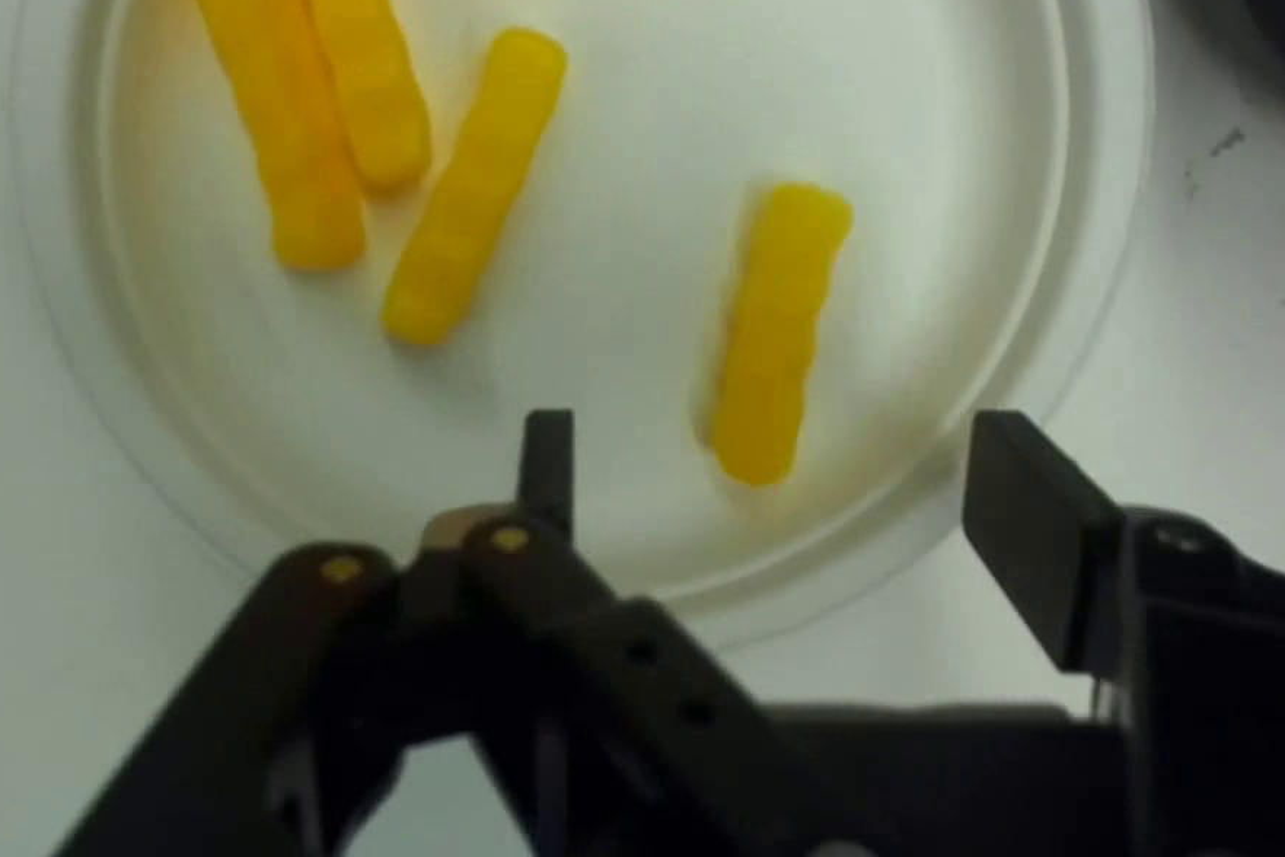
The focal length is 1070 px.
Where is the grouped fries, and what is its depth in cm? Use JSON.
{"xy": [474, 188], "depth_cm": 16.8}
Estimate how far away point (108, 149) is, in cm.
16.6
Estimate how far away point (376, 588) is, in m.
0.113
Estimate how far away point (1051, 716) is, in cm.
9.8
